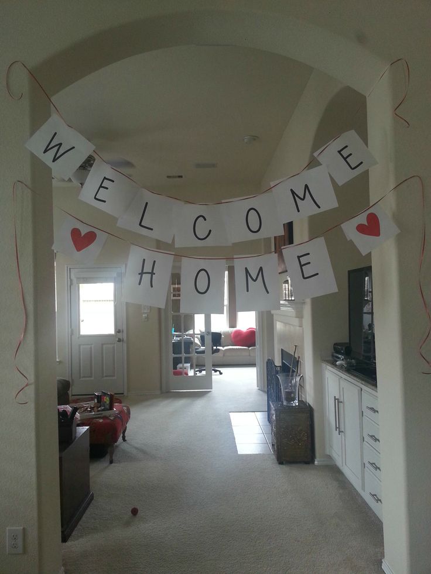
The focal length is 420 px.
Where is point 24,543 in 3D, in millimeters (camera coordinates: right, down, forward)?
(-793, 1067, 1767)

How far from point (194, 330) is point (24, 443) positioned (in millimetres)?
4687

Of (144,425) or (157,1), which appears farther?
(144,425)

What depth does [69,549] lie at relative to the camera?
232 centimetres

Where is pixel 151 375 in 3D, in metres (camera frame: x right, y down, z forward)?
(-0.93, 1.29, 6.16)

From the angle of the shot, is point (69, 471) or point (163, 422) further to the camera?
point (163, 422)

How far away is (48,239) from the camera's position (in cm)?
192

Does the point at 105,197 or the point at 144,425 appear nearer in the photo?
the point at 105,197

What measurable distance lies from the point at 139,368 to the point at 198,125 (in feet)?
11.7

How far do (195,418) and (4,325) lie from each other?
11.2ft

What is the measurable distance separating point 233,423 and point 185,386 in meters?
1.80

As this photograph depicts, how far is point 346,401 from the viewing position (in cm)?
287

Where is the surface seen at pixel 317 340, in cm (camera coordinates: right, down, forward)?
(82, 43, 342)

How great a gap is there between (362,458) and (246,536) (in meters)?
0.84

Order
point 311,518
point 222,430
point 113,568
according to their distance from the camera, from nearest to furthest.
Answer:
point 113,568 → point 311,518 → point 222,430

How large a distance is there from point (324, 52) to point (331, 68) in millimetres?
114

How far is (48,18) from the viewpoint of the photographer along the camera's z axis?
1.80m

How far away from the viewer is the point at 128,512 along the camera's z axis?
8.90 feet

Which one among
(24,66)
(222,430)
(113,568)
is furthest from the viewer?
(222,430)

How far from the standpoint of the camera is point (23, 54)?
180 centimetres

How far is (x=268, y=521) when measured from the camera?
256 centimetres

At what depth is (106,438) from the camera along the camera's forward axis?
3568mm

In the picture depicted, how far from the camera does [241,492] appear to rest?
2.96 meters
